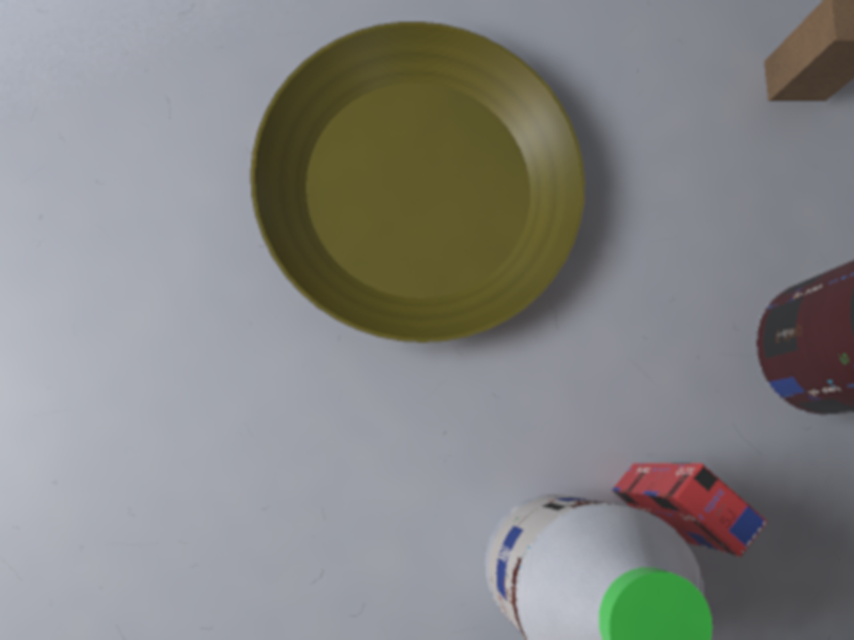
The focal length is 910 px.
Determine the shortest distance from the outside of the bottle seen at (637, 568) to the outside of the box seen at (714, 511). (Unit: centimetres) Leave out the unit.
1.2
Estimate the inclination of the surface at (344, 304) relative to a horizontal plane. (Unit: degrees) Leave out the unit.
39
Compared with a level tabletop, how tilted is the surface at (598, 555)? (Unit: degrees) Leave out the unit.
61
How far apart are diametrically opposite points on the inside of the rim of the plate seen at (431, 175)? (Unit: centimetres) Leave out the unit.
14.8
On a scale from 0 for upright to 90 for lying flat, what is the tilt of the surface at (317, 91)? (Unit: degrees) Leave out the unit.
52
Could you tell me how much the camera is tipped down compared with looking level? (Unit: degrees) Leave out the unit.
81
